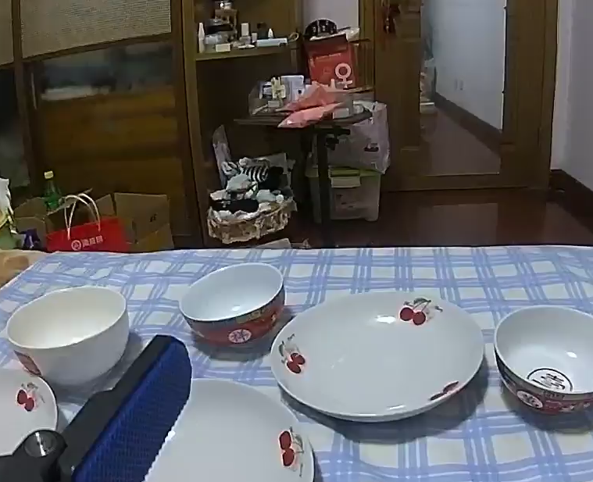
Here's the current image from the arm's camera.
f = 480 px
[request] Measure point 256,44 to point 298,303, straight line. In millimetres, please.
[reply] 1241 millimeters
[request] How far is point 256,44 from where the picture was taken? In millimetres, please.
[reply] 1534 millimeters
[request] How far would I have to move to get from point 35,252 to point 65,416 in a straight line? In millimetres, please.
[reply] 440 millimeters
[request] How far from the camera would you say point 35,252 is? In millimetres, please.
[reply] 743 millimeters
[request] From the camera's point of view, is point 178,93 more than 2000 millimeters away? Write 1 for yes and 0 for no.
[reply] 0
